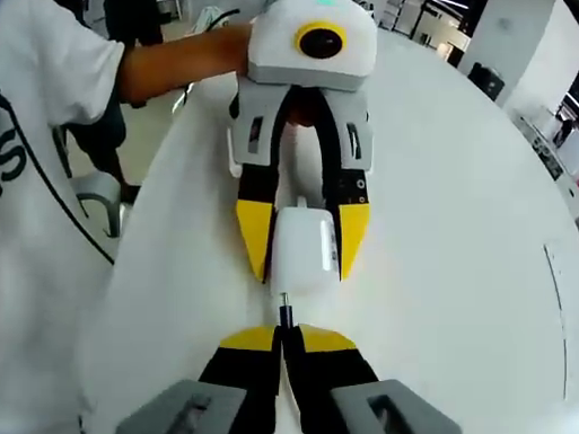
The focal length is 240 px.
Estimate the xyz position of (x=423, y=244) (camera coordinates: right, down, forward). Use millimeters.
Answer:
(120, 23, 187)

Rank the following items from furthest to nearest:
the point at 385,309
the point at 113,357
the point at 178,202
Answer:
the point at 178,202 → the point at 385,309 → the point at 113,357

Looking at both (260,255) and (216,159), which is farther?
(216,159)

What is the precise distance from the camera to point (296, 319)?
0.138 metres

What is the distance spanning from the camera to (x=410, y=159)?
10.02 inches

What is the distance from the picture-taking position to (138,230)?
152 millimetres

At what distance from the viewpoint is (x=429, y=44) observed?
4.208 meters

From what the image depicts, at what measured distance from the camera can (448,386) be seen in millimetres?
117

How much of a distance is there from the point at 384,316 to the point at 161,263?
0.516 feet

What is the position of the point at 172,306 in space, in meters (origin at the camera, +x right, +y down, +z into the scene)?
(-0.074, 0.055, 0.129)

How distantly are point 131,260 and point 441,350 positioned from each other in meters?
0.240

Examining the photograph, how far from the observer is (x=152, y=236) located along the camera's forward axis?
0.152m

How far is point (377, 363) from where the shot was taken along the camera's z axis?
12.7 cm

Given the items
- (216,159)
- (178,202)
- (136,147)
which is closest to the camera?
(178,202)

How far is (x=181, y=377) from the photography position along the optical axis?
0.345 ft

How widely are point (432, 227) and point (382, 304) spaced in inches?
4.05

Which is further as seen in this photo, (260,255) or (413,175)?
(413,175)

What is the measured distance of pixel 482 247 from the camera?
7.87 inches

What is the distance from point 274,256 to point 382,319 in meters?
0.088

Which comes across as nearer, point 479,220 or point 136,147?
point 479,220

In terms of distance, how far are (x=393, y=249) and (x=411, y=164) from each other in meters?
0.129

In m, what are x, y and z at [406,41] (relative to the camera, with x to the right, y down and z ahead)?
(0.793, -1.200, 1.134)
